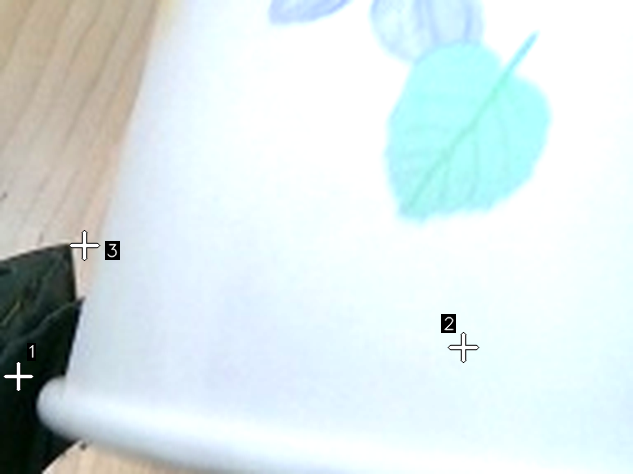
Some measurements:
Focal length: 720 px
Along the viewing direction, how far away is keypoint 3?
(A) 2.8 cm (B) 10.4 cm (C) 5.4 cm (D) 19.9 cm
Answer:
(D)
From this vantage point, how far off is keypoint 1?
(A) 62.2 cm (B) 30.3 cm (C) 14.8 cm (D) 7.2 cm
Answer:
(D)
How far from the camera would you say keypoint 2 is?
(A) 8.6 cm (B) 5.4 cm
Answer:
(B)
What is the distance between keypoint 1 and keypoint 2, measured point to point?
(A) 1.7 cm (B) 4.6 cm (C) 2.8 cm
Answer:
(B)
